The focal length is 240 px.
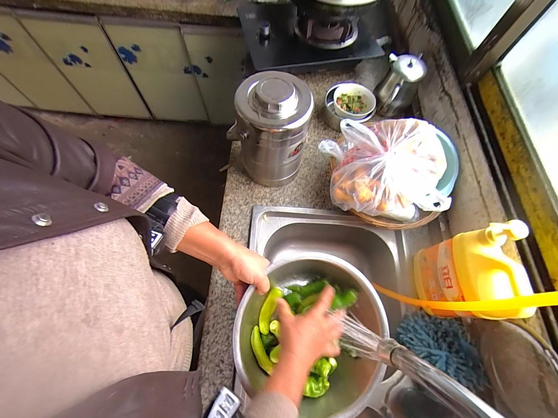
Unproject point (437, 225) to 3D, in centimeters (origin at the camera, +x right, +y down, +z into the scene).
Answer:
(40.5, 4.1, 61.6)

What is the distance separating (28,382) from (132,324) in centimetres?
6.2

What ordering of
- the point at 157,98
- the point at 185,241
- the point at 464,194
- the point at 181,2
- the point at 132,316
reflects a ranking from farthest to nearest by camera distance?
the point at 157,98 → the point at 181,2 → the point at 464,194 → the point at 185,241 → the point at 132,316

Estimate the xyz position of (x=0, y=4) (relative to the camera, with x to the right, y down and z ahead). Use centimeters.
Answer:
(-126.4, -92.8, 109.2)

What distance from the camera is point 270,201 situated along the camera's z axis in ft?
2.14

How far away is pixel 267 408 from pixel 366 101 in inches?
32.26

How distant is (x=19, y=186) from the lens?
160 millimetres

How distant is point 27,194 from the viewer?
16.1cm

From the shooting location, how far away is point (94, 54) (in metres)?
1.32

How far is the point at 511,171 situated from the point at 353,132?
0.33 metres

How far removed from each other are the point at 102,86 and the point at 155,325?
6.061 feet

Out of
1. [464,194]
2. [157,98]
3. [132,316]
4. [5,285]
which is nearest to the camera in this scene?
[5,285]

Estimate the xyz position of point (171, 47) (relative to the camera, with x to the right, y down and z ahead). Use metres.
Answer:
(-0.548, -0.824, 1.228)

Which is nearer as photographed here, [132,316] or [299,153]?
[132,316]

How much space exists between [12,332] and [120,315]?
0.06 meters

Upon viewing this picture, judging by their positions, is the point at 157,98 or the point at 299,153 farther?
the point at 157,98

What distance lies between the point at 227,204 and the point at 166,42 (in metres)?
1.08

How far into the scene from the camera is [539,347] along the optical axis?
13.69 inches

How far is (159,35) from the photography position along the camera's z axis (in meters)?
1.17

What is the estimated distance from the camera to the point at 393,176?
49.6 cm

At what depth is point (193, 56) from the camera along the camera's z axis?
4.144 ft

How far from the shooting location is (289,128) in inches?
18.36

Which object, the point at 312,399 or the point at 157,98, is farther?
the point at 157,98
